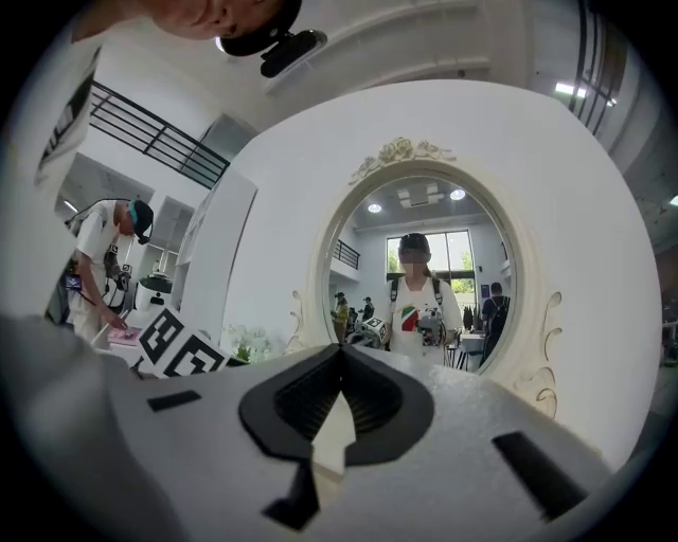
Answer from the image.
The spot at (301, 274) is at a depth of 48.7cm.
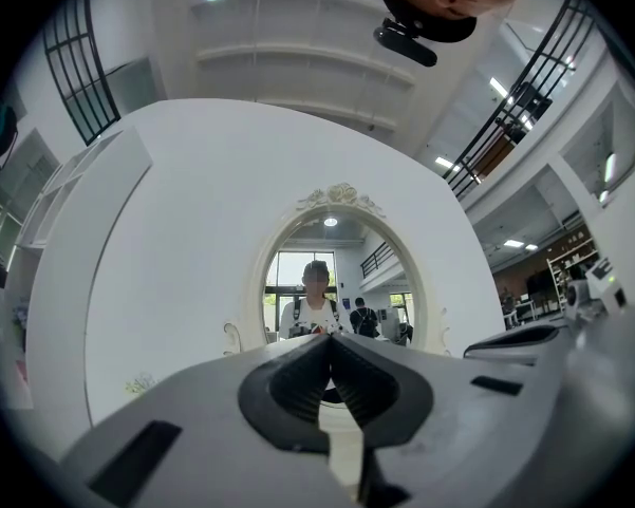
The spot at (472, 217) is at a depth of 193.8cm.
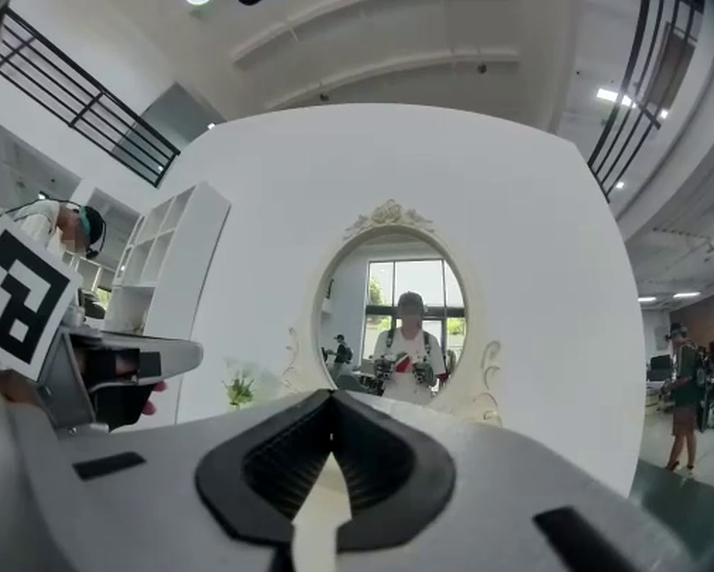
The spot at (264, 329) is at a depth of 74.8cm.
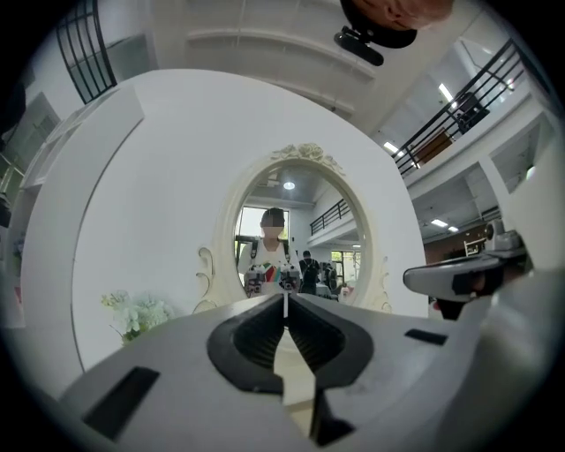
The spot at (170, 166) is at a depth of 37.4cm.
